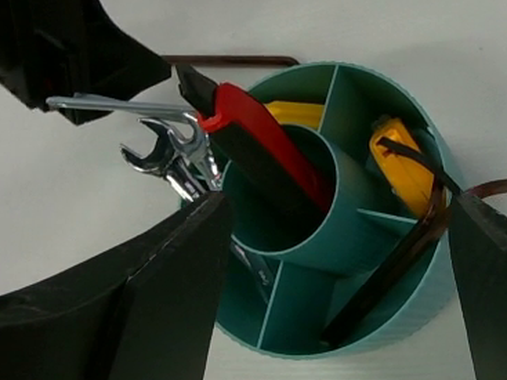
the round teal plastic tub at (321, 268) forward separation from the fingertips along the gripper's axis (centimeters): 4.6
